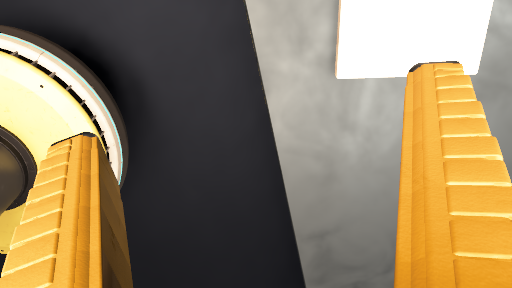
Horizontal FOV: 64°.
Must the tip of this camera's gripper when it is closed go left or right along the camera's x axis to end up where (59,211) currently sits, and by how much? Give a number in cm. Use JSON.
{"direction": "left", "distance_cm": 5.2}

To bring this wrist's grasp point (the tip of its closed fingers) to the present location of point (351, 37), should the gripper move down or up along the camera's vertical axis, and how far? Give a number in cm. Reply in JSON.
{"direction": "up", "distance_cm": 7.3}

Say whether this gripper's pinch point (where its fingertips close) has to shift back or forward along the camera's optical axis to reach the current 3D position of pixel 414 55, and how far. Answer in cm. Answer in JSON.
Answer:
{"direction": "forward", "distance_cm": 14.4}

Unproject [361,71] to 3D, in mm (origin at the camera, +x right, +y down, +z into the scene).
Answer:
(81, -56, 317)

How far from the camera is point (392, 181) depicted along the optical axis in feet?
1.23

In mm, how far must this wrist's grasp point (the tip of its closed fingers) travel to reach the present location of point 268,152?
896

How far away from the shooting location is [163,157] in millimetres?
1066

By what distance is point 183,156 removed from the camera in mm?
1065

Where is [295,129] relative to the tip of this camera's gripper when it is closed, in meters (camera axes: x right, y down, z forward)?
(0.034, -0.006, 0.182)

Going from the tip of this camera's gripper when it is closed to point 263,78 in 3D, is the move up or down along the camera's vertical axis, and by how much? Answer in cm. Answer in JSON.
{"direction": "up", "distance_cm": 4.6}

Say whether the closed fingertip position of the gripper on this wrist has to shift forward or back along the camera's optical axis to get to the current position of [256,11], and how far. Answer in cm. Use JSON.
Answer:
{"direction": "forward", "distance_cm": 13.7}

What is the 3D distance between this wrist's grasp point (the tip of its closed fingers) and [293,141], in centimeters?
19.0

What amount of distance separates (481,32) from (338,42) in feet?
0.35

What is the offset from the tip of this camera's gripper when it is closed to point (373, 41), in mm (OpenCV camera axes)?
(88, -71, 139)

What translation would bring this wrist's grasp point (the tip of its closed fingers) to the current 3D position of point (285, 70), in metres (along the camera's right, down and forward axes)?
(0.024, -0.052, 0.158)

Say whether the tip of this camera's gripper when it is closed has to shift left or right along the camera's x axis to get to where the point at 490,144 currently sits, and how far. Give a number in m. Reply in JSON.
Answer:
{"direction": "right", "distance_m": 0.055}

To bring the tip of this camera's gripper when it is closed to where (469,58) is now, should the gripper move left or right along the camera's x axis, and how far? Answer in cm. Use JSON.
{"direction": "right", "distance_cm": 16.4}

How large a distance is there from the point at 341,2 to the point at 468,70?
0.12 meters

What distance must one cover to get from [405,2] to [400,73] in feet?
0.17

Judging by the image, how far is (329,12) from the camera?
0.31 metres
